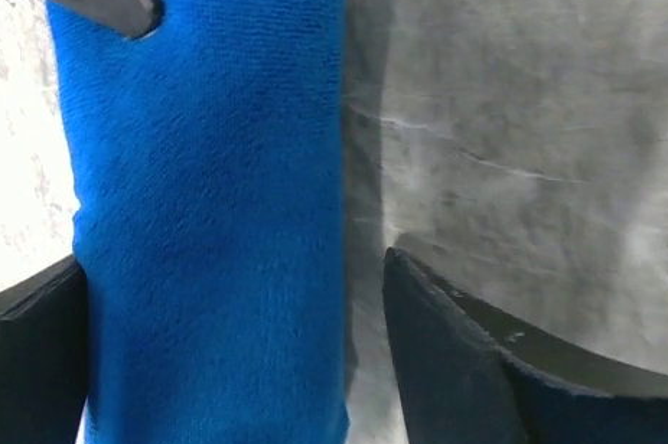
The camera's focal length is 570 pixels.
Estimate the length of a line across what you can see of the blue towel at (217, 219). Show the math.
Actual span ~ 6.1 cm
Edge pixels: (75, 221), (341, 219)
Span in the image = sqrt((341 - 75)**2 + (221 - 219)**2) = 266 px
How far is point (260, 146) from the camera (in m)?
0.120
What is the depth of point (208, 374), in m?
0.123
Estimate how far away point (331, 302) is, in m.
0.134
